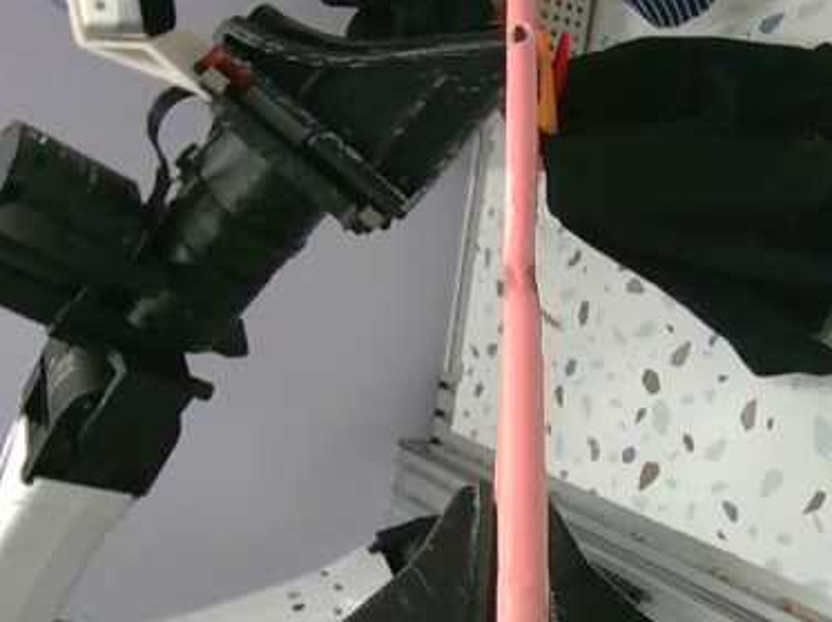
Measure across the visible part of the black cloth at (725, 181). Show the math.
True size ≈ 14.8 cm
Opposite edges: (667, 290), (798, 49)
Size in pixels = √((798 − 667)² + (290 − 49)²) = 274 px
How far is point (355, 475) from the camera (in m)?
0.923
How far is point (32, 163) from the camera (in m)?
0.340
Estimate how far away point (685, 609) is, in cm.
59.2
